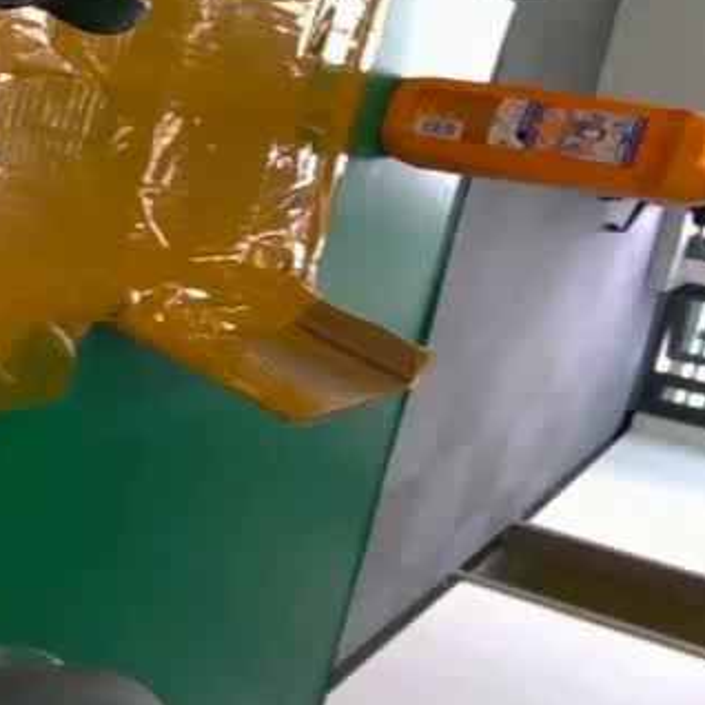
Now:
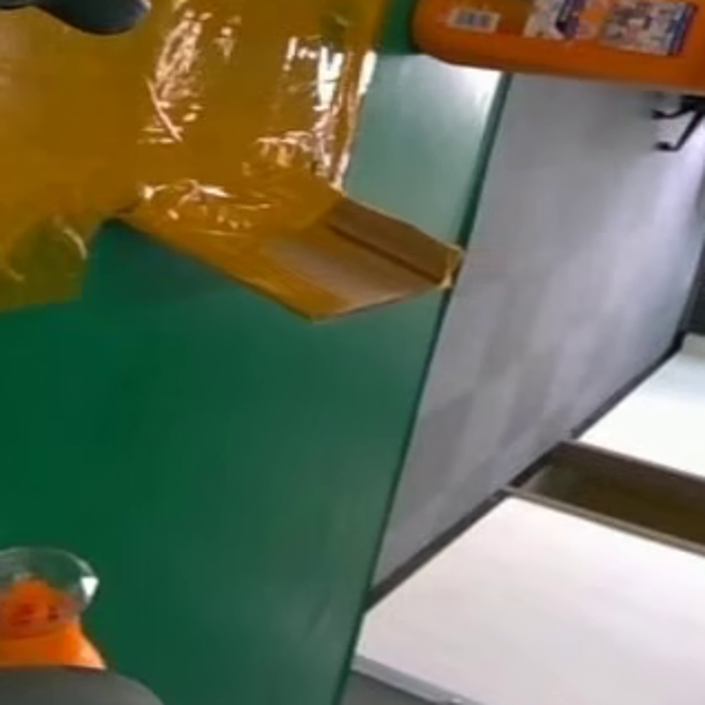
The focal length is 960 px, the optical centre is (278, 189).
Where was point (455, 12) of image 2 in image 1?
[421, 120]
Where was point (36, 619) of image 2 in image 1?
out of view
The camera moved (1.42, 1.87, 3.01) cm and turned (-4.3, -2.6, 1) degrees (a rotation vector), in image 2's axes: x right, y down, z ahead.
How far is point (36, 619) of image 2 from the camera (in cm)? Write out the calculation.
Same point in image 1: out of view, so can't triangulate
Depth ≈ 45.7 cm
